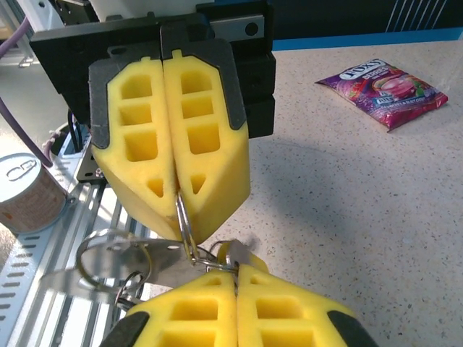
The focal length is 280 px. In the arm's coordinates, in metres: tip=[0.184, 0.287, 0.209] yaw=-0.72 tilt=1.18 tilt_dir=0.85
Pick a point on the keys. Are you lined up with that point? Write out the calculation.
Keys: at (123, 262)
Spot straight below the gripper: below the picture
Gap right in the picture ≈ -0.043 m
Gap up in the picture ≈ 0.011 m
Picture right, in the arm's axes = (cos(yaw), sin(yaw)) = (cos(-0.72), sin(-0.72)) = (0.752, -0.659)
Picture up, in the arm's axes = (-sin(yaw), cos(yaw)) = (0.659, 0.752)
Move = gap right × picture right + gap up × picture up = -0.043 × (0.752, -0.659) + 0.011 × (0.659, 0.752) = (-0.025, 0.037) m
New position = tip + move = (0.184, 0.287) + (-0.025, 0.037) = (0.159, 0.324) m
Distance to move = √((-0.025)² + 0.037²) = 0.045 m
Lined up (within 0.02 m)? 0.045 ≥ 0.02, so no
